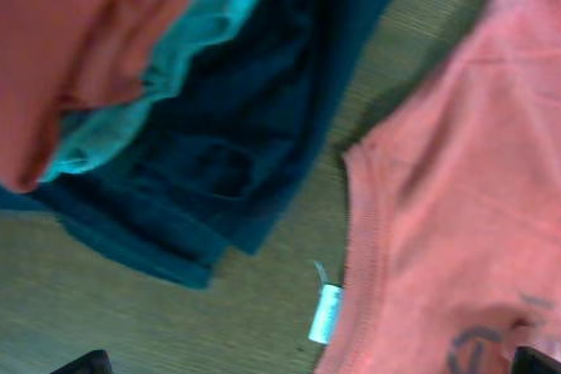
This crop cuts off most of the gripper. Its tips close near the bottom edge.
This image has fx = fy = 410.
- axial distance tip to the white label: 4.4 in.
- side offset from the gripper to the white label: Right: 0.3 in.
